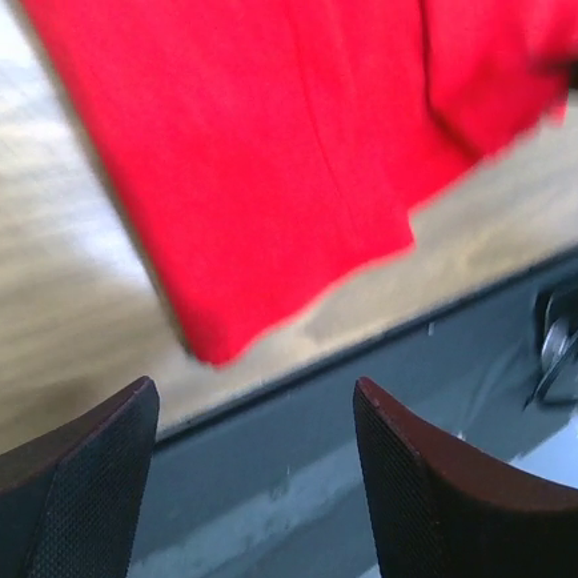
Seen from the wrist camera, the red cloth at pixel x=272, y=133 is offset from the fingertips by 6mm to the right.
For the fingertips to be even with the red cloth at pixel x=272, y=133, the arm must advance 87mm.
